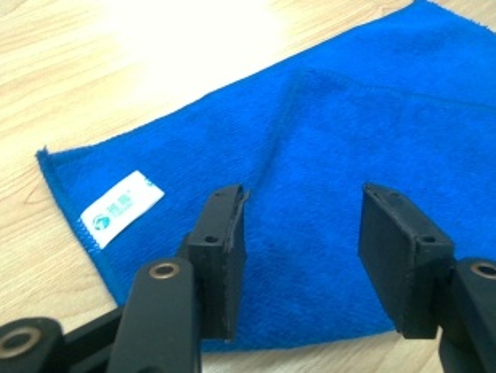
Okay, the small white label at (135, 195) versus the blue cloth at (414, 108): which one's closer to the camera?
The small white label.
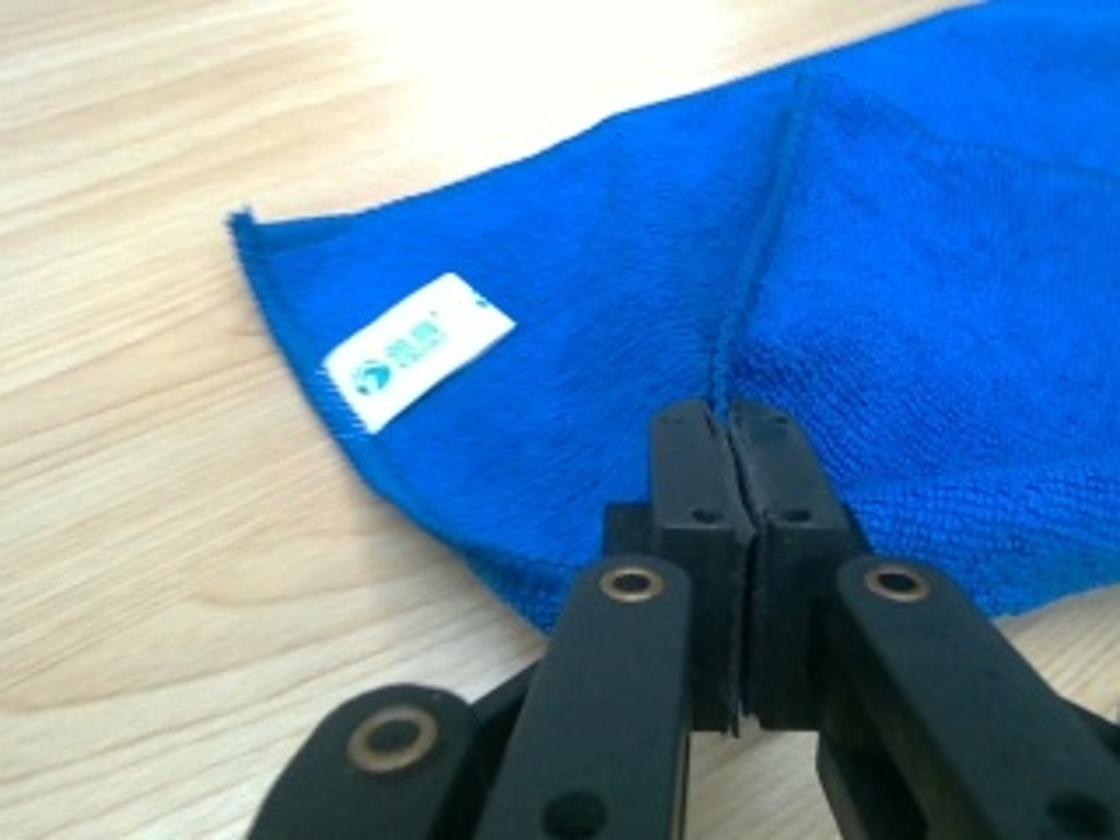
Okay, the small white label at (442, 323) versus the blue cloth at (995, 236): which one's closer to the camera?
The small white label.
